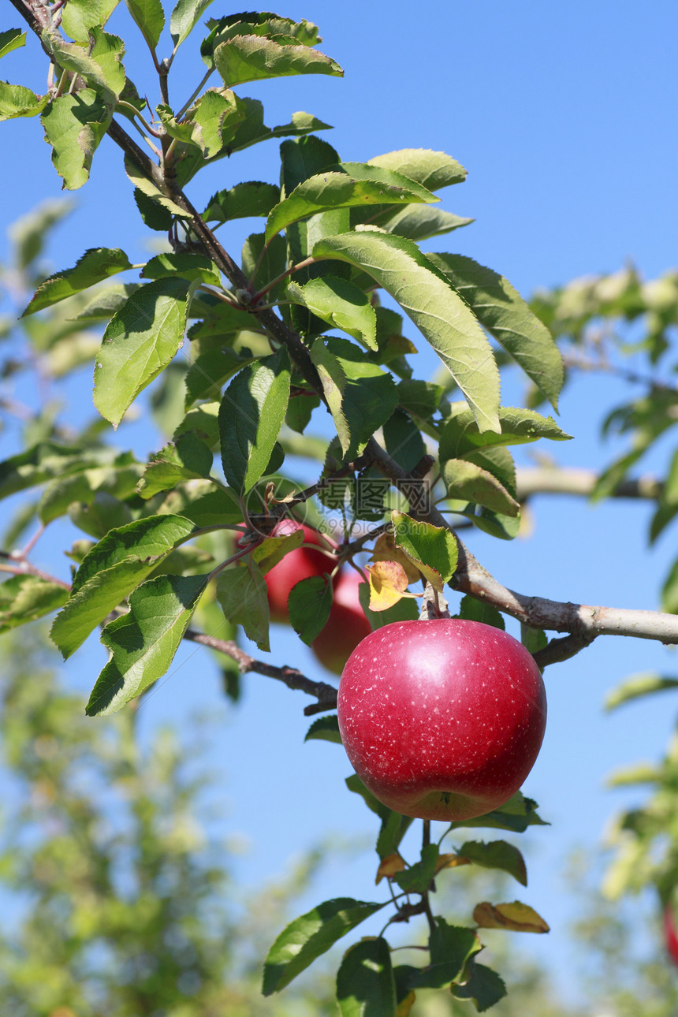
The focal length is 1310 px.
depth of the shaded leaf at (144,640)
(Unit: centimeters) 51.3 cm or so.
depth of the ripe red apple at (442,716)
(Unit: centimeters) 50.8 cm or so.
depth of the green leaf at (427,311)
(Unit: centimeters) 50.3 cm or so.
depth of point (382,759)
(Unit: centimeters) 51.7 cm or so.
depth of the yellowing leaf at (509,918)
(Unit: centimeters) 63.2 cm or so.
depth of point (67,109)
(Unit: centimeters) 52.0 cm or so.
